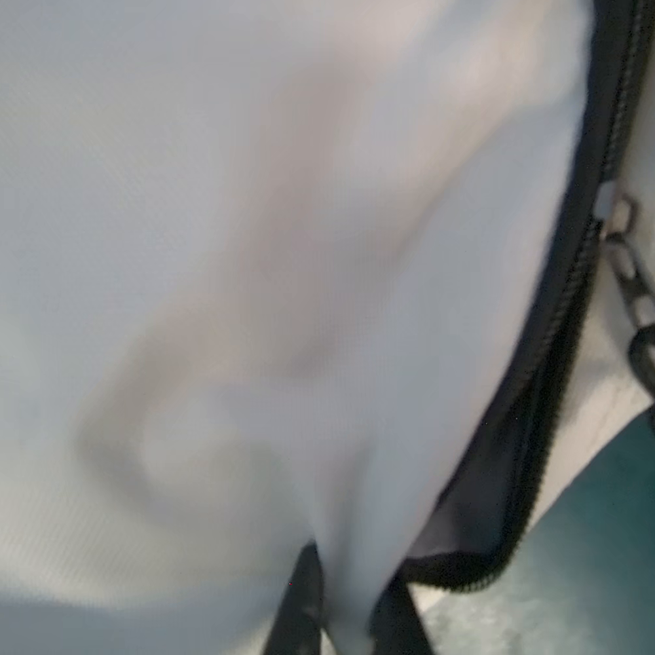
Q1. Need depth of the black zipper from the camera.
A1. 0.097 m

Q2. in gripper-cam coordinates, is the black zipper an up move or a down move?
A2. up

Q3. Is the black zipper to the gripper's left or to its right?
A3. right

